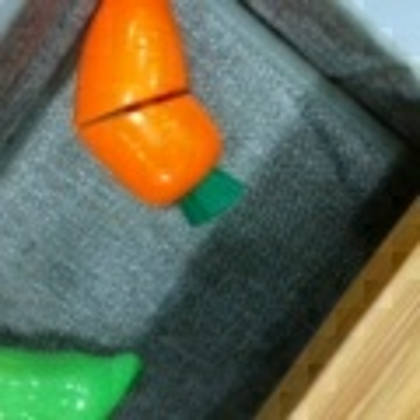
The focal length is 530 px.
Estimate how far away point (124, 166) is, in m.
0.153
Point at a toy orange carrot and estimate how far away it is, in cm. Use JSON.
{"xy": [134, 110], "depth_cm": 14.8}
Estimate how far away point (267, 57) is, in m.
0.178
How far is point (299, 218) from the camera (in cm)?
18.9
